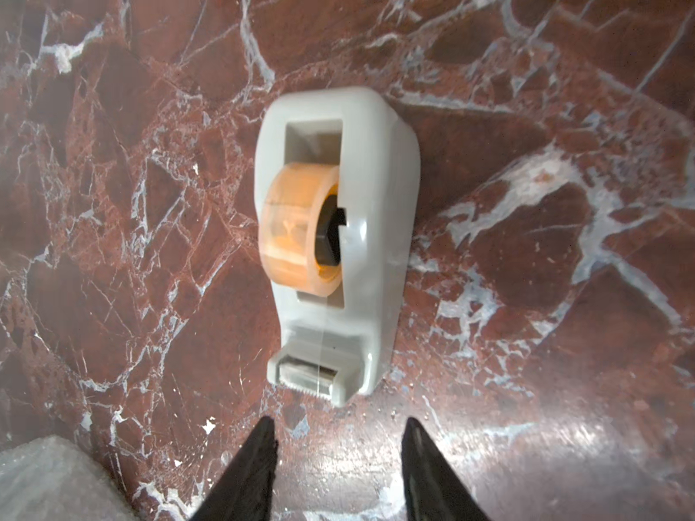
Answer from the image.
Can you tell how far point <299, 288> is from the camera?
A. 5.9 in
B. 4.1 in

B

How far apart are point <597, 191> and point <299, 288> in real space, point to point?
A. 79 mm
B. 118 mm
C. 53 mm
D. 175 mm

B

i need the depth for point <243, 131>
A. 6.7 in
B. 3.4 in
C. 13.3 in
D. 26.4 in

A

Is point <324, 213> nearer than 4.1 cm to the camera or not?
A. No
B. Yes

A

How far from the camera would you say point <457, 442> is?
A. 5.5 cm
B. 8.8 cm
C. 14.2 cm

C

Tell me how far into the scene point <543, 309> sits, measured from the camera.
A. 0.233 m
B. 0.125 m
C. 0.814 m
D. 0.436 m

B

